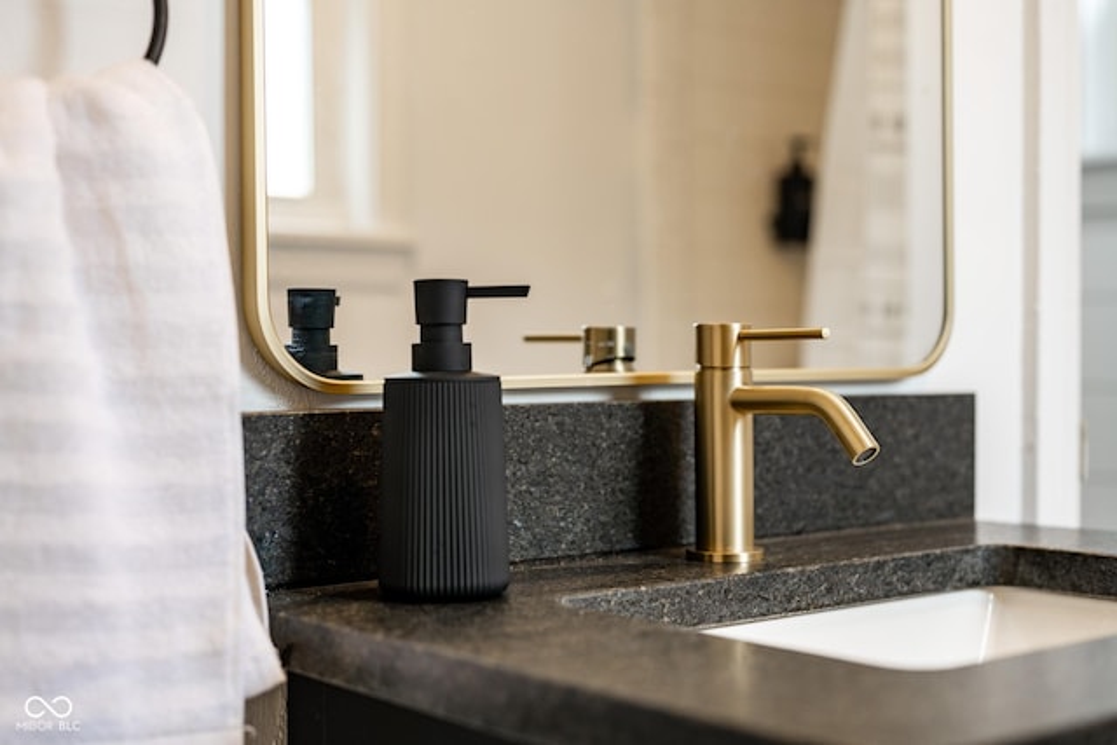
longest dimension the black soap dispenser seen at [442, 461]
0.18 m

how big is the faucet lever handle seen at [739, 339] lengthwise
0.09 m

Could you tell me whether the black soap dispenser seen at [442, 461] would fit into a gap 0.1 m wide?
Yes

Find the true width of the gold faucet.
0.12 m

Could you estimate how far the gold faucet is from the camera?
1.54 m

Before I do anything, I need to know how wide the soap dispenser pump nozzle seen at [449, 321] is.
0.06 m

